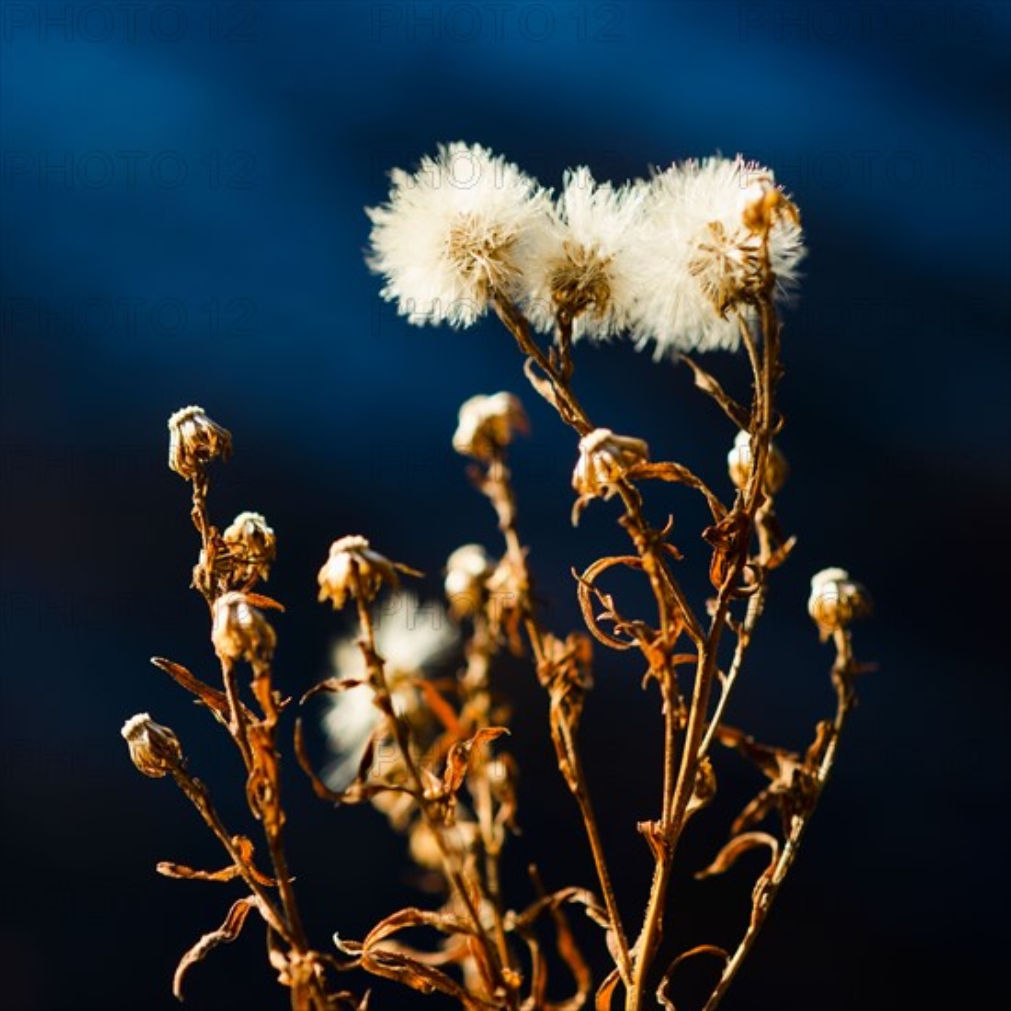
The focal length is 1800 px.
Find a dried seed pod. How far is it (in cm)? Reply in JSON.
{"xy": [346, 570], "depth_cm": 18.3}
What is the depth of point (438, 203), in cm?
22.2
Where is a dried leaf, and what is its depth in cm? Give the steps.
Pixel: (223, 872)
Endpoints: (159, 872), (271, 877)
Size in the image = sqrt((271 - 159)**2 + (877 - 872)**2) = 112 px
True size ~ 1.2 cm
Distance from the camera = focal length * true size / size in the image = 1800 * 1.2 / 112 = 19.3 cm
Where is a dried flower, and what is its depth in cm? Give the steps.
Pixel: (710, 252)
Endpoints: (658, 357), (752, 162)
Size in the image = sqrt((752 - 658)**2 + (357 - 162)**2) = 216 px
True size ~ 2.5 cm
Distance from the camera = focal length * true size / size in the image = 1800 * 2.5 / 216 = 20.8 cm
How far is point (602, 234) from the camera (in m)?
0.213
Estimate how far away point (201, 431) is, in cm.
19.8
